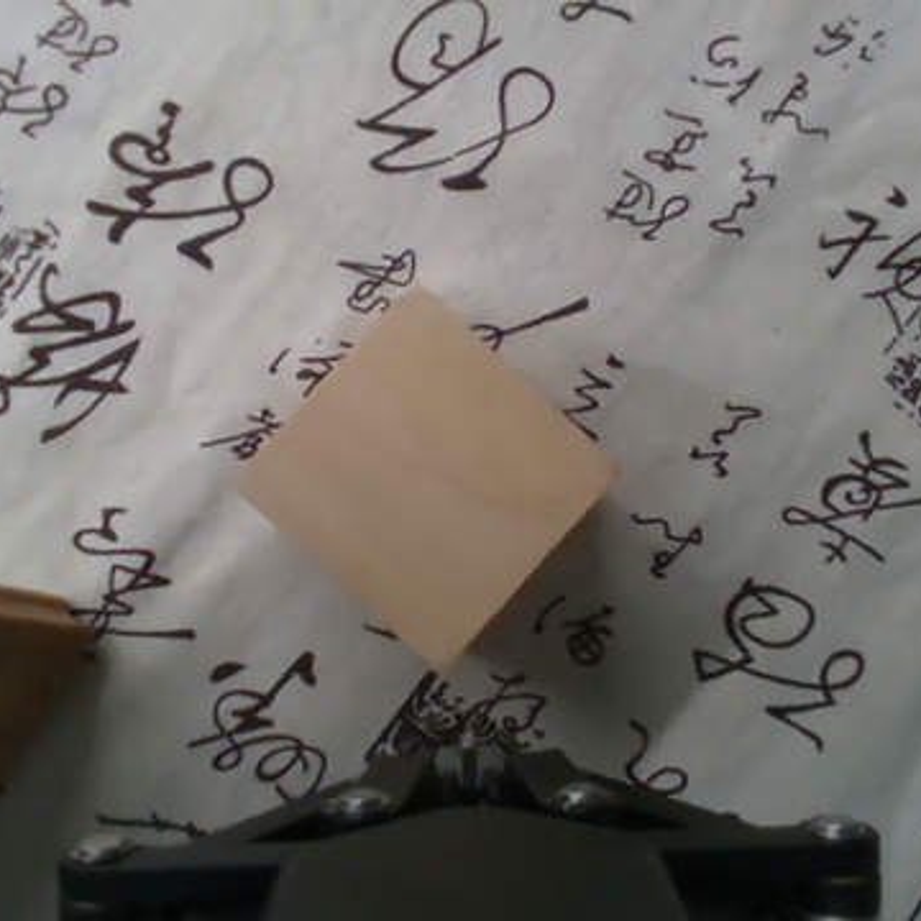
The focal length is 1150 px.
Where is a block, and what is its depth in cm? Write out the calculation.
Position in the image: (428, 474)
Endpoints: (323, 381), (531, 574)
Size in the image = sqrt((531 - 323)^2 + (574 - 381)^2) = 284 px
Actual size: about 6.1 cm
Depth = focal length * actual size / size in the image = 1150 * 6.1 / 284 = 24.7 cm
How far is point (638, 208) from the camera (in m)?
0.311
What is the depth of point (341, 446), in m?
0.245
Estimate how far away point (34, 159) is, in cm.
30.4
